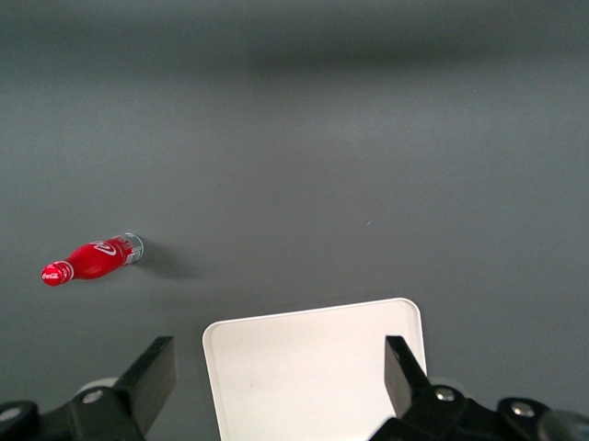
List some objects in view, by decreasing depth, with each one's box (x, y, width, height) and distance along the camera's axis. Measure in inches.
white tray: [203, 299, 222, 142], 24.4 in
red Coca-Cola bottle: [41, 232, 103, 55], 19.5 in

